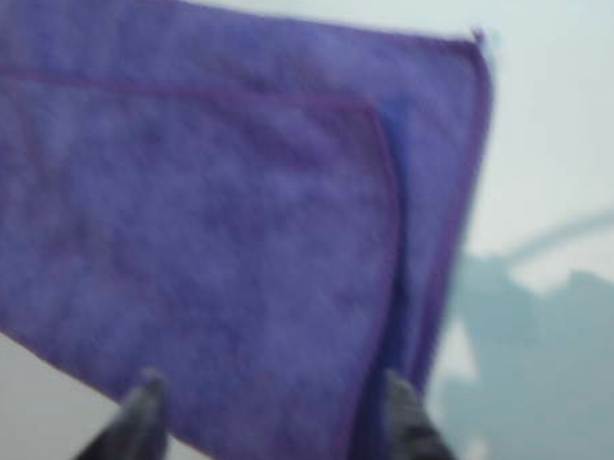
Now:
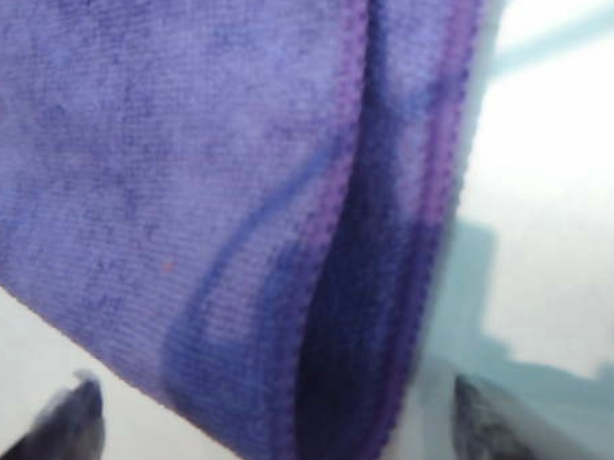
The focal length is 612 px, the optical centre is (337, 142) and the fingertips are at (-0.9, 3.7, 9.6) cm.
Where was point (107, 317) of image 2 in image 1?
[212, 417]
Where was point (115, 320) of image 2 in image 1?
[218, 418]
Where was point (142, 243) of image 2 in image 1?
[241, 366]
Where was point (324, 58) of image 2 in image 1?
[374, 263]
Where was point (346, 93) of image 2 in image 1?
[387, 282]
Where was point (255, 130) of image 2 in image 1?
[328, 300]
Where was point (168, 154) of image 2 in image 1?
[265, 312]
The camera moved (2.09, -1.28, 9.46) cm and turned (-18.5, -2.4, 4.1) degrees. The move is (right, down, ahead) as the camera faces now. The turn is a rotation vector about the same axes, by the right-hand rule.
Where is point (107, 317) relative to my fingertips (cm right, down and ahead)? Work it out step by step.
In image 1: (212, 417)
Lens distortion: small
With the camera's turn undone = (212, 417) rotated by (18.5, 2.4, -4.1) degrees = (259, 209)
Disparity in x = 259 − 107 = 152 px
Pixels from centre = 259 − 337 = -78 px
Depth = (focal length × move right − pixels from centre × move ahead) / disparity = (612 × 2.09 − (-78) × 9.46) / 152 = (1279.08 − (-737.88)) / 152 = 2016.96 / 152 = 13.3 cm
Right of the camera = (x − centre x) × depth / focal length = (107 − 337) × 13.3 / 612 = -5.0 cm
Down from the camera = (y − centre y) × depth / focal length = (317 − 142) × 13.3 / 612 = 3.8 cm
From the fingertips = (right, down, depth) − fingertips = (-5.0, 3.8, 13.3) − (-0.9, 3.7, 9.6) = (-4.1, 0.1, 3.7) cm
Is that point where the fingertips would close? no
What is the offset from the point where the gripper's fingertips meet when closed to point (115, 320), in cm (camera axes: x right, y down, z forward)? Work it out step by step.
In image 1: (218, 418)
Lens distortion: small
With the camera's turn undone = (218, 418) rotated by (18.5, 2.4, -4.1) degrees = (265, 209)
Disparity in x = 265 − 115 = 150 px
Pixels from centre = 265 − 337 = -72 px
Depth = (focal length × move right − pixels from centre × move ahead) / disparity = (612 × 2.09 − (-72) × 9.46) / 150 = (1279.08 − (-681.12)) / 150 = 1960.2 / 150 = 13.1 cm
Right of the camera = (x − centre x) × depth / focal length = (115 − 337) × 13.1 / 612 = -4.8 cm
Down from the camera = (y − centre y) × depth / focal length = (320 − 142) × 13.1 / 612 = 3.8 cm
From the fingertips = (right, down, depth) − fingertips = (-4.8, 3.8, 13.1) − (-0.9, 3.7, 9.6) = (-3.9, 0.1, 3.5) cm
Is that point where the fingertips would close? no
